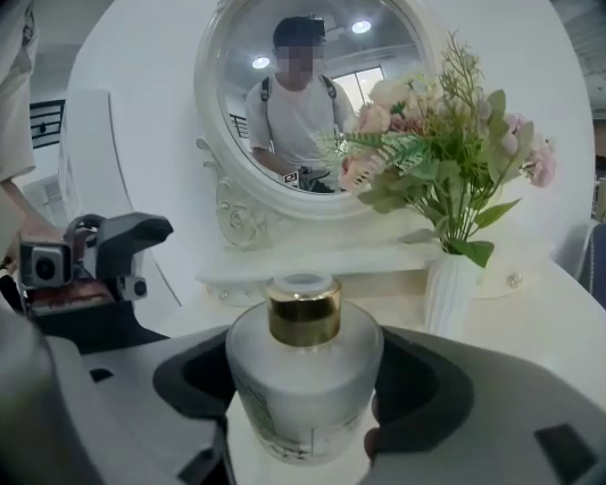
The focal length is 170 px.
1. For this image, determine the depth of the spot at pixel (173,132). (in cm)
Roughly 40 centimetres.
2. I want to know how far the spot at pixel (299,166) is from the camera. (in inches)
Roughly 15 inches.
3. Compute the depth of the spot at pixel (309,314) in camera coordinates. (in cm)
Roughly 6 centimetres.
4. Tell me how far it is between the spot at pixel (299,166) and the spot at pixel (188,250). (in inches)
Roughly 21 inches.
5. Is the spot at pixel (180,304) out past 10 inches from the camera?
Yes.
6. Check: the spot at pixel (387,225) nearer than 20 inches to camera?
Yes.
